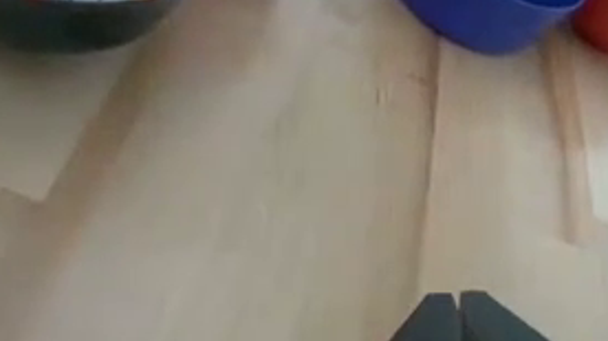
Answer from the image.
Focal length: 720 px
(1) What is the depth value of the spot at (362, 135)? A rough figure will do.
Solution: Roughly 327 mm.
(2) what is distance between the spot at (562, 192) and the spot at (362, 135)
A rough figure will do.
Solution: Roughly 111 mm.
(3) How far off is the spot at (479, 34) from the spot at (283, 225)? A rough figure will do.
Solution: Roughly 185 mm.
